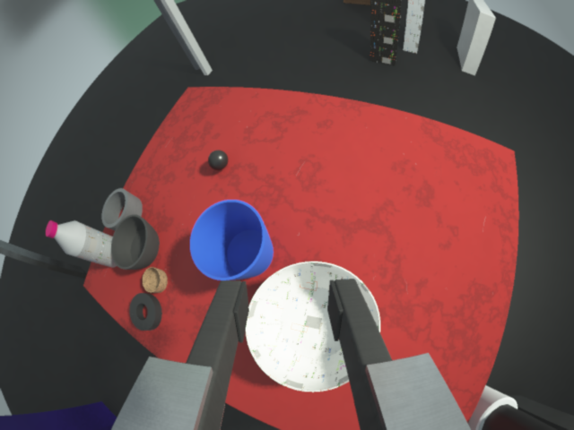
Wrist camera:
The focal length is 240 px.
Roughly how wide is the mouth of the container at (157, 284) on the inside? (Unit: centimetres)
4 cm.

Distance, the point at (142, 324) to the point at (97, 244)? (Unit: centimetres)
18 cm.

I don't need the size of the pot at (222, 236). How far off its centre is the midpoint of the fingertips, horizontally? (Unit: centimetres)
14 cm.

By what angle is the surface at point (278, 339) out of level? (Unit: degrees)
47°.

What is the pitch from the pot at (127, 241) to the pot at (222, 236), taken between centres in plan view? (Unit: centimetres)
24 cm.

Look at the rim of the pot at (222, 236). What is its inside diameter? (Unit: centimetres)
10 cm.

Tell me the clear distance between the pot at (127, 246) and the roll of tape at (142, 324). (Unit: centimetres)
5 cm.

